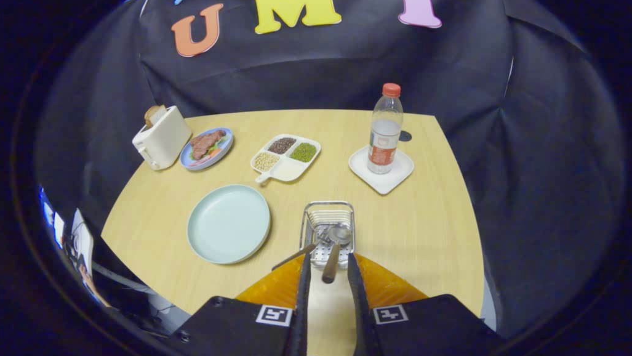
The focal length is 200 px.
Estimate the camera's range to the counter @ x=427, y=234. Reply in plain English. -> The distance between the lens and the counter @ x=427, y=234 is 12.4in.
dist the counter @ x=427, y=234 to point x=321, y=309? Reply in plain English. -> The distance separating the counter @ x=427, y=234 and point x=321, y=309 is roughly 9.6in.
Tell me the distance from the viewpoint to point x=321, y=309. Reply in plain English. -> The distance from the camera to point x=321, y=309 is 9.7in.
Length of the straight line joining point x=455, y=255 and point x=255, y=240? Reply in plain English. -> From point x=455, y=255 to point x=255, y=240 it is 15.0in.
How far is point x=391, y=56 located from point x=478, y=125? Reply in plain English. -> The distance separating point x=391, y=56 and point x=478, y=125 is roughly 20.1in.
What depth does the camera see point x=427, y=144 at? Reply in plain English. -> The distance between the camera and point x=427, y=144 comes out to 19.0in.
